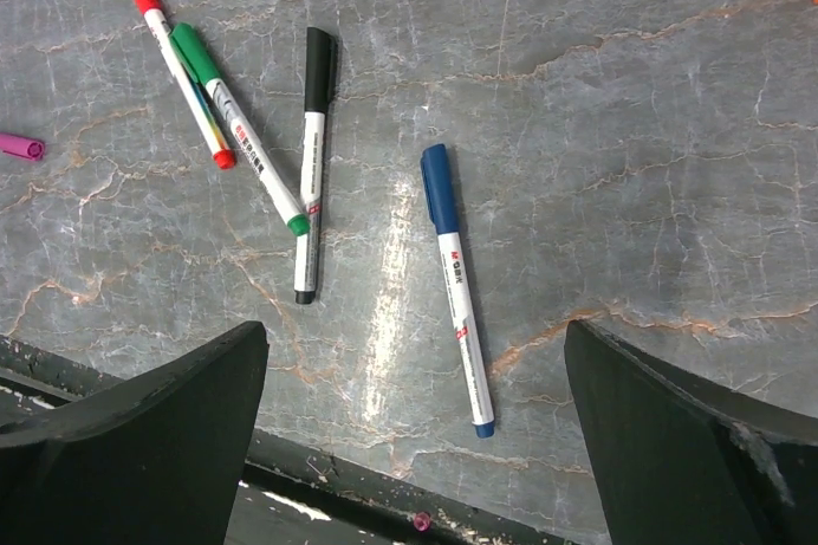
Question: Spin the picture a full turn in its own plane. Which side of the blue marker near (435, 166) is the red marker near (181, 77) on then, left or right?
A: right
B: left
Answer: B: left

Question: If I want to set a napkin beside the red marker near (181, 77) on the side away from the blue marker near (435, 166), which side of the red marker near (181, 77) is that in the image, right or left?
A: left
B: right
Answer: A: left

Question: Hit the green marker near (188, 45) sideways toward the farthest side edge of the frame. Which way is that, left or right?
A: right
B: left
Answer: A: right

